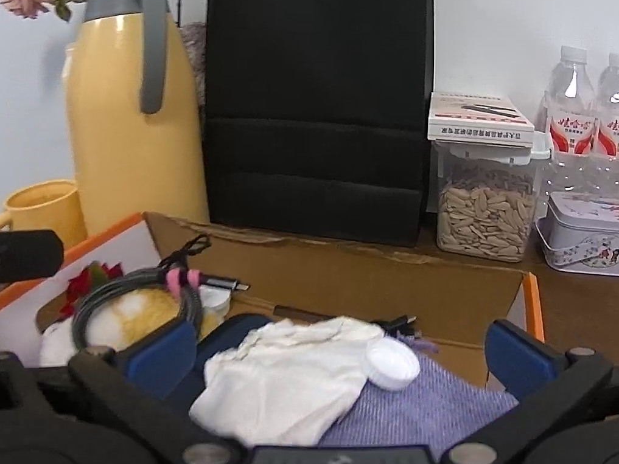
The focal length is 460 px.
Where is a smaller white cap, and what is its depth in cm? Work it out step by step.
Pixel: (389, 363)
Opposite edges: (366, 348), (413, 380)
Size in pixels = √((413 − 366)² + (380 − 348)²) = 57 px
Real size ≈ 2.8 cm
Depth = focal length × real size / size in pixels = 460 × 2.8 / 57 = 22.6 cm
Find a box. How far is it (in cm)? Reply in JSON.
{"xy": [589, 234], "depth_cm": 41.0}
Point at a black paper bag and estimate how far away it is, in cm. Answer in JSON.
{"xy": [318, 50], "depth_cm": 44.9}
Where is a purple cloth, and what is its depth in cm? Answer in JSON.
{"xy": [437, 410], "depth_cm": 19.7}
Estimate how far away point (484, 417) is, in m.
0.18
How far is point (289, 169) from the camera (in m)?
0.50
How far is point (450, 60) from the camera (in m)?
0.52
